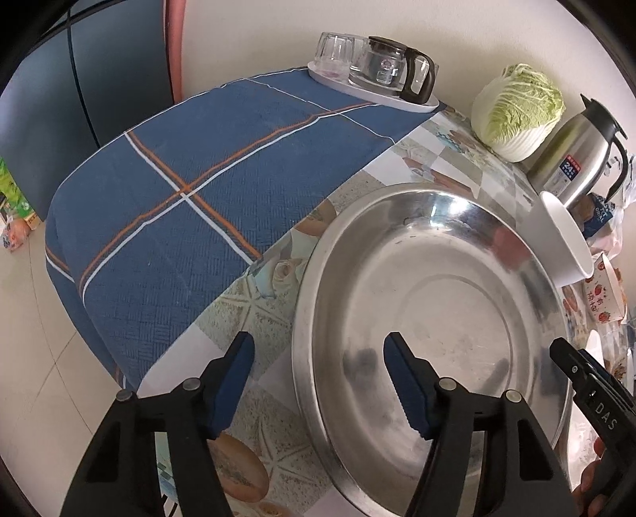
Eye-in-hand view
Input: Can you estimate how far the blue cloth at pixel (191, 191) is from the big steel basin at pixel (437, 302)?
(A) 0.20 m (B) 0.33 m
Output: A
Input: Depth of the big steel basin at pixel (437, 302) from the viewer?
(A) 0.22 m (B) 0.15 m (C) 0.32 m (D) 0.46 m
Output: B
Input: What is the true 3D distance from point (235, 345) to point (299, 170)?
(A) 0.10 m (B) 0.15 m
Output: B
